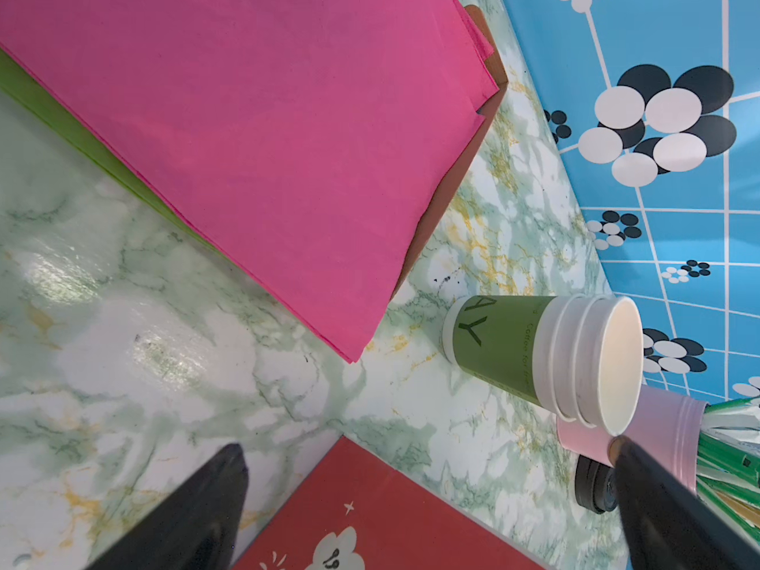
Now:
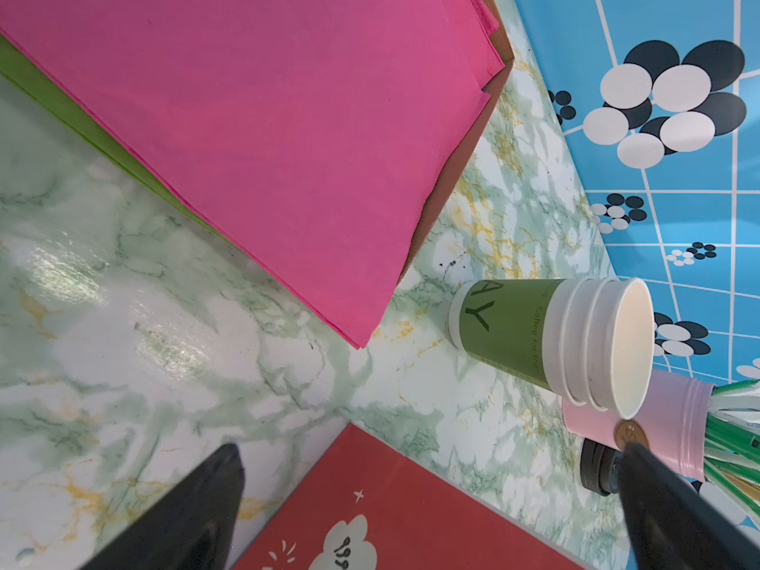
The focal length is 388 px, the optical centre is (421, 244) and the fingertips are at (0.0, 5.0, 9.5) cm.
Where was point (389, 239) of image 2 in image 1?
[382, 256]
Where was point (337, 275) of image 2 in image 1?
[331, 291]
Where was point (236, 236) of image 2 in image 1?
[235, 254]
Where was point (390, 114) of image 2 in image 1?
[386, 135]
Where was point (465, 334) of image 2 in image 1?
[459, 349]
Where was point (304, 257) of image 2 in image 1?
[299, 274]
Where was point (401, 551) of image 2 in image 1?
[390, 564]
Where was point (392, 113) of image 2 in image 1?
[388, 134]
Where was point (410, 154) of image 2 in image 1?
[405, 174]
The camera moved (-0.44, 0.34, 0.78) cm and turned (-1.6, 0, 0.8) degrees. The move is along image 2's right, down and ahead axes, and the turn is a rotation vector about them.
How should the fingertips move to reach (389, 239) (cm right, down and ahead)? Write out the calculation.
Match in image 1: (382, 256)
Lens distortion: small
Without the rotation = (382, 256) rotated by (1.6, 0, -0.8) degrees = (382, 246)
Disparity in x = 382 − 389 = -7 px, too small to triangulate
Depth by eye ≈ 22.1 cm
Right of the camera = (x − centre x) × depth / focal length = (389 − 421) × 22.1 / 388 = -1.8 cm
Down from the camera = (y − centre y) × depth / focal length = (239 − 244) × 22.1 / 388 = -0.3 cm
From the fingertips = (right, down, depth) − fingertips = (-1.8, -0.3, 22.1) − (0.0, 5.0, 9.5) = (-1.8, -5.3, 12.6) cm
Between the fingers? no
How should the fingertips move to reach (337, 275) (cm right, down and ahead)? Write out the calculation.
Match in image 1: (331, 291)
Lens distortion: small
Without the rotation = (331, 291) rotated by (1.6, 0, -0.8) degrees = (332, 281)
Disparity in y = 281 − 275 = 6 px, too small to triangulate
Depth by eye ≈ 18.7 cm
Right of the camera = (x − centre x) × depth / focal length = (337 − 421) × 18.7 / 388 = -4.0 cm
Down from the camera = (y − centre y) × depth / focal length = (275 − 244) × 18.7 / 388 = 1.5 cm
From the fingertips = (right, down, depth) − fingertips = (-4.0, 1.5, 18.7) − (0.0, 5.0, 9.5) = (-4.0, -3.5, 9.2) cm
Between the fingers? no
